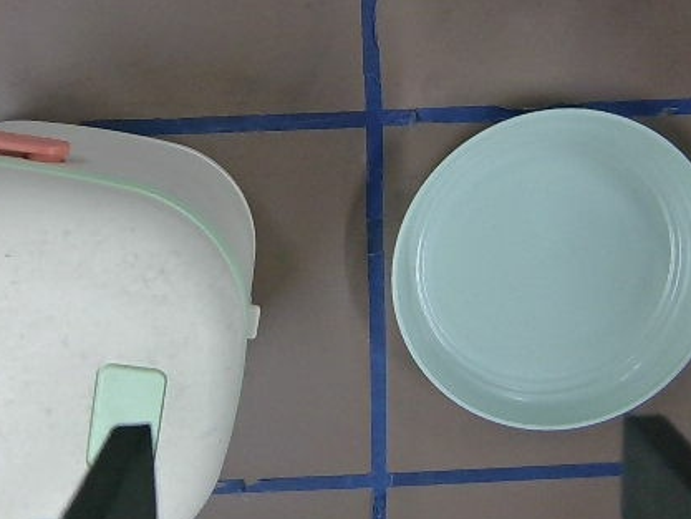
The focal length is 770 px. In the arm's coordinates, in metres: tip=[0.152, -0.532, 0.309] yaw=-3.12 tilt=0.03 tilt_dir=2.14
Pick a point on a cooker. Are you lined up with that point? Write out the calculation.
Cooker: pixel (9, 322)
Going straight down, the gripper lands at: (339, 192)
Offset right in the picture ≈ -0.128 m
Offset up in the picture ≈ -0.015 m
Picture right, in the arm's axes = (cos(yaw), sin(yaw)) = (cos(-3.12), sin(-3.12)) = (-1.000, -0.022)
Picture up, in the arm's axes = (-sin(yaw), cos(yaw)) = (0.022, -1.000)
Move = offset right · picture right + offset up · picture up = -0.128 · (-1.000, -0.022) + (-0.015) · (0.022, -1.000) = (0.128, 0.018) m
Target = tip + move = (0.152, -0.532) + (0.128, 0.018) = (0.280, -0.514) m
Distance to move = √(0.128² + 0.018²) = 0.129 m
Lined up (within 0.02 m)? 0.129 ≥ 0.02, so no
